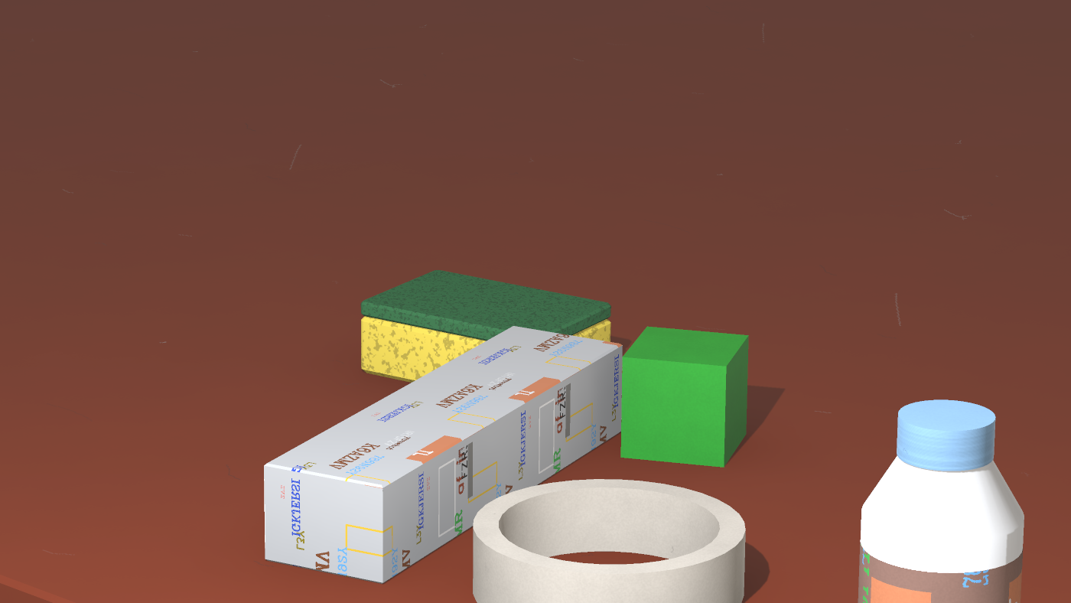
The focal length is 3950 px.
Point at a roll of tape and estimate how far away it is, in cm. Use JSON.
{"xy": [608, 527], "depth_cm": 139.8}
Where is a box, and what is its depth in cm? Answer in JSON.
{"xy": [441, 453], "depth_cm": 139.2}
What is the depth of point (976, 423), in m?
1.214
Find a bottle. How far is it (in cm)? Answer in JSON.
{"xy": [942, 514], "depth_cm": 120.9}
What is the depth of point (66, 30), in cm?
216.2
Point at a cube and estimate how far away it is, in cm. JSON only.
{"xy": [684, 396], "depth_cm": 148.3}
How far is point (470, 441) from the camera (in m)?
1.410
